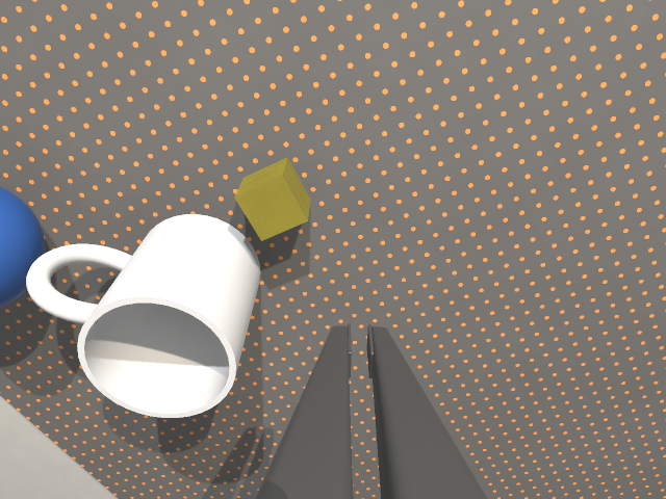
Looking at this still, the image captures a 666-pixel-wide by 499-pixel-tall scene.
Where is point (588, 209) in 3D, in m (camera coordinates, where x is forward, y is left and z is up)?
(0.278, -0.136, 0.021)

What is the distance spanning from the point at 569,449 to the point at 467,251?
18.5 centimetres

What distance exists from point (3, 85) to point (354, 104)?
0.556 feet

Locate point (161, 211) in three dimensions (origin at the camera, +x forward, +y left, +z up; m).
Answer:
(0.283, 0.093, 0.021)

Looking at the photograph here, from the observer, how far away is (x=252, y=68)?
0.806 ft

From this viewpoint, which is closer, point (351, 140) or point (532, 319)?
point (351, 140)

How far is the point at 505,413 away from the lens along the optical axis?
35.2 cm

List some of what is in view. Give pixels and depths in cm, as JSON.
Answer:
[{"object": "cube", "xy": [274, 200], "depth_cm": 25.0}, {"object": "mug", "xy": [156, 338], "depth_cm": 28.5}]

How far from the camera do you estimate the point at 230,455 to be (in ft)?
1.237

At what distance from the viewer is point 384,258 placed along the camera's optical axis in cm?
29.5

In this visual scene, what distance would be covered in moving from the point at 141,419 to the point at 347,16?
0.955ft

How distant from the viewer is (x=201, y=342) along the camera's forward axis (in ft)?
0.957

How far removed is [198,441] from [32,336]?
0.131 meters

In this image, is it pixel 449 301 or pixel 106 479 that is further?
pixel 106 479

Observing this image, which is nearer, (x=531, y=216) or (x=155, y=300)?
(x=155, y=300)

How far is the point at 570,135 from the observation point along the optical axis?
259 millimetres

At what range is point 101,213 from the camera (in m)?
0.284

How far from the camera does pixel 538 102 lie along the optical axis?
251 millimetres
